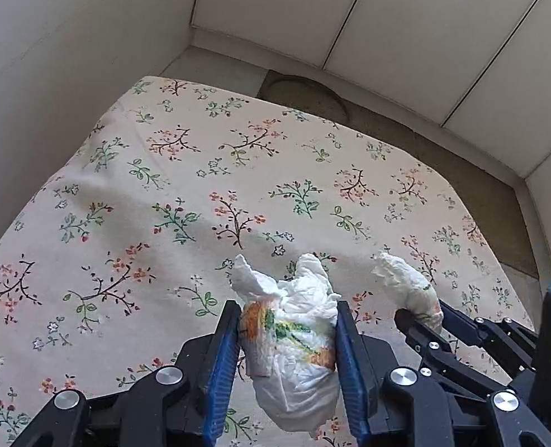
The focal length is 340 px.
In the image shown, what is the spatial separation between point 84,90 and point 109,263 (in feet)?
1.309

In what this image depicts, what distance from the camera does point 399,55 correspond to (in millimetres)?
796

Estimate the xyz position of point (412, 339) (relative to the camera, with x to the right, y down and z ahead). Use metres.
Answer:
(0.094, 0.080, 0.214)

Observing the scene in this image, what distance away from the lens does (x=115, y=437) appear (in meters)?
0.062

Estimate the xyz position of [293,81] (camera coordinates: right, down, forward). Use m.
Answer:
(0.049, -0.415, 0.946)

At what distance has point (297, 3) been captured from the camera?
2.435 ft

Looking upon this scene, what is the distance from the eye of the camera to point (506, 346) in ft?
0.631

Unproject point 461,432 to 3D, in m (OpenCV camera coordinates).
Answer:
(0.041, 0.047, 0.058)

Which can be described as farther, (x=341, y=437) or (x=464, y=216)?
(x=464, y=216)

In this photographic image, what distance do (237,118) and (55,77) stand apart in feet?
0.952

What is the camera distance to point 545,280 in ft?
2.639

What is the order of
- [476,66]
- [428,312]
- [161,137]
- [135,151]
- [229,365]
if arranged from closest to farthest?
[229,365] < [428,312] < [135,151] < [161,137] < [476,66]

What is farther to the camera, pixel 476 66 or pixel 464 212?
pixel 476 66

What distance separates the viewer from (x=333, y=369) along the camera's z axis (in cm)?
10.0

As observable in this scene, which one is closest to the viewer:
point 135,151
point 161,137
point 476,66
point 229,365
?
point 229,365

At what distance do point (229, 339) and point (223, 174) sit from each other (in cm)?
24.8

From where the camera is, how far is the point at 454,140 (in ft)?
3.196

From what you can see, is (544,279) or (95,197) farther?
(544,279)

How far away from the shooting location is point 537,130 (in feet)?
2.721

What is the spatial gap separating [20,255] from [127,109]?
20.0cm

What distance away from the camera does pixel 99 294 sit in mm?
235

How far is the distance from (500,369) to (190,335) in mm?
331

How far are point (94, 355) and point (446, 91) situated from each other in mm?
993
